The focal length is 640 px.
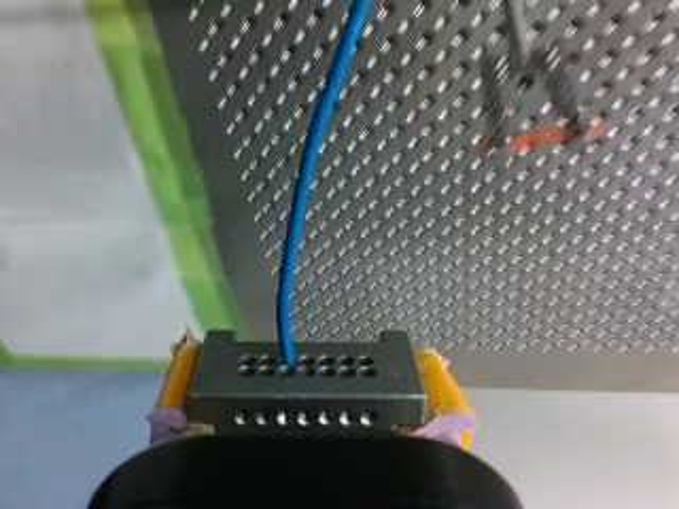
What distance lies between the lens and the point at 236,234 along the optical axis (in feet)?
1.648

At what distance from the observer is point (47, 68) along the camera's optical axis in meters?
0.417

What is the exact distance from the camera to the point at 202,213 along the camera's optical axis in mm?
490

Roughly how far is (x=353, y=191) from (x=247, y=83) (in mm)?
107

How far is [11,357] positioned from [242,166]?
1.365ft

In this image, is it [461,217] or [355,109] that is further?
[461,217]

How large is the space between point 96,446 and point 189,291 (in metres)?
0.365

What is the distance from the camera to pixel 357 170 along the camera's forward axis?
448mm

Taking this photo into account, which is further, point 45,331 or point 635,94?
point 45,331

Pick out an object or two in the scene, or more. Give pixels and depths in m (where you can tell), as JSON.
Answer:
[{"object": "blue cable", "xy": [306, 179]}, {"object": "connector", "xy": [308, 376]}, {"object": "table", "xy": [486, 264], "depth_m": 0.496}]

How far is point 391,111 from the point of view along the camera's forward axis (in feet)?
1.339

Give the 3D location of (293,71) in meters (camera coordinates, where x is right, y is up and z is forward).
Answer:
(-0.028, 0.112, 0.394)

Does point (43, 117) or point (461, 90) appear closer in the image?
point (461, 90)

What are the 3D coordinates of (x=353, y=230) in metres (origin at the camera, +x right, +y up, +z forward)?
(0.010, 0.018, 0.485)

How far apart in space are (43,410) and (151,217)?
16.52 inches

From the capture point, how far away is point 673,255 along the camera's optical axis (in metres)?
0.471

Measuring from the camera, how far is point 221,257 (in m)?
0.523

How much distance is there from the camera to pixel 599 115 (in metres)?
0.404
